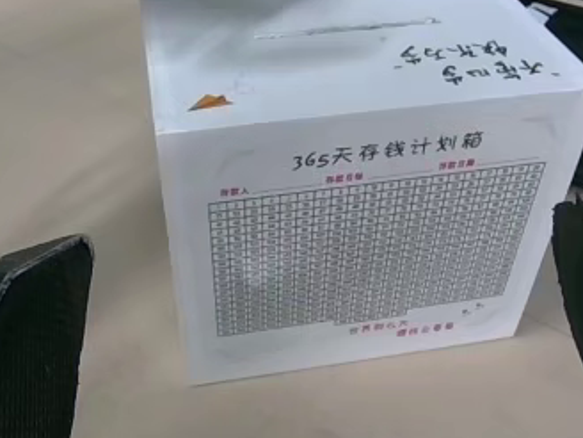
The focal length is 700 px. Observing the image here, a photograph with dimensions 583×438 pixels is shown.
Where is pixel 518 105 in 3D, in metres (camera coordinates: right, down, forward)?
(0.083, -0.042, 0.262)

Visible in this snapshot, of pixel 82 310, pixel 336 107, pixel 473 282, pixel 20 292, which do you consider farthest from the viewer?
pixel 473 282

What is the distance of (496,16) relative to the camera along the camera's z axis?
30.4cm

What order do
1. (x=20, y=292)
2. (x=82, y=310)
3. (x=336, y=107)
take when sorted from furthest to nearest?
1. (x=336, y=107)
2. (x=82, y=310)
3. (x=20, y=292)

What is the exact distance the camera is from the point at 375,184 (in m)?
0.271

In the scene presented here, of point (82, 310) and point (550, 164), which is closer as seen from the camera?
point (82, 310)

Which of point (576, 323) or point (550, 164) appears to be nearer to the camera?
point (576, 323)

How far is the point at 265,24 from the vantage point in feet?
0.957

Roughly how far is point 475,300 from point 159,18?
18.8 cm

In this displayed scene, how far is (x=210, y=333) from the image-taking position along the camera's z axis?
30.1cm

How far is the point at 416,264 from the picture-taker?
303 millimetres

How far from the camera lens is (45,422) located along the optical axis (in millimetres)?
80

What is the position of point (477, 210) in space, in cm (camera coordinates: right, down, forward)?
(7.5, -0.3, 29.1)

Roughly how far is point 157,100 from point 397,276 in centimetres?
12.8

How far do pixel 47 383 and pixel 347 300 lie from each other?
0.763ft

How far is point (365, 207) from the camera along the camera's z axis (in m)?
0.277

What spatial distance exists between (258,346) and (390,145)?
0.111 metres

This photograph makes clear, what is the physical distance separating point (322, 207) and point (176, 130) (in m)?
0.067

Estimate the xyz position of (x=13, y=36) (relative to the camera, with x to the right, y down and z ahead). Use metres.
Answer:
(-0.227, -0.149, 0.552)

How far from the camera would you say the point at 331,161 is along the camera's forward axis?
0.259 m

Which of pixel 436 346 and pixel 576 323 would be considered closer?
pixel 576 323

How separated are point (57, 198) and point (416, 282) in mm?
217

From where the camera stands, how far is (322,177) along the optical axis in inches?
10.34
